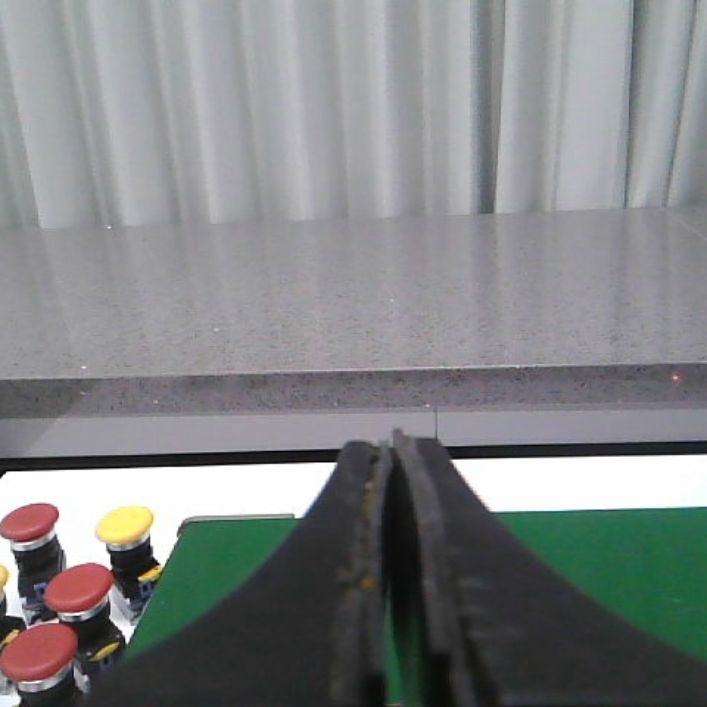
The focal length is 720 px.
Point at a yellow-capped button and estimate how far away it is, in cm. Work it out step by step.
Position in the image: (125, 523)
Opposite edges: (97, 529), (152, 520)
Span in pixels = √((152 - 97)² + (529 - 520)²) = 56 px
True span ≈ 3.6 cm
Depth = focal length · true span / span in pixels = 720 · 3.6 / 56 = 46.3 cm
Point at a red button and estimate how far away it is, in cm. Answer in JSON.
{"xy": [30, 522], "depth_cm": 49.5}
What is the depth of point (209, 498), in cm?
63.6
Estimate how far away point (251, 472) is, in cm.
67.3
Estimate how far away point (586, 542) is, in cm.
45.0
